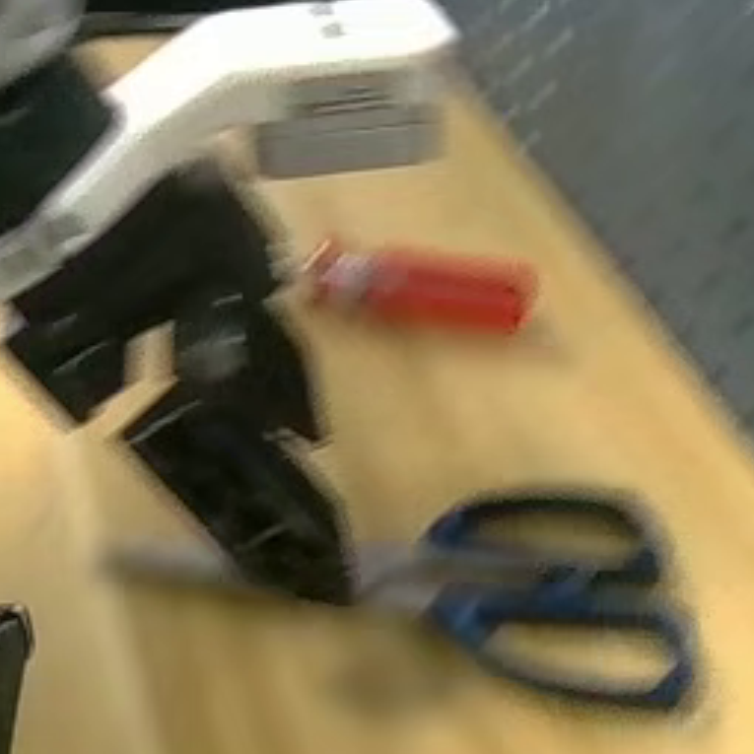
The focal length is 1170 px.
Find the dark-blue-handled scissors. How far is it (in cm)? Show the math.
Location: (554, 563)
Edge pixels: (356, 600), (663, 600)
Span in the image = 663 − 356 = 307 px
True span ≈ 9.5 cm
Depth = focal length × true span / span in the image = 1170 × 9.5 / 307 = 36.2 cm
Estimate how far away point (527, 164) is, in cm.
51.4
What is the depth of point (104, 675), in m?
0.311
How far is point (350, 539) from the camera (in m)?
0.358
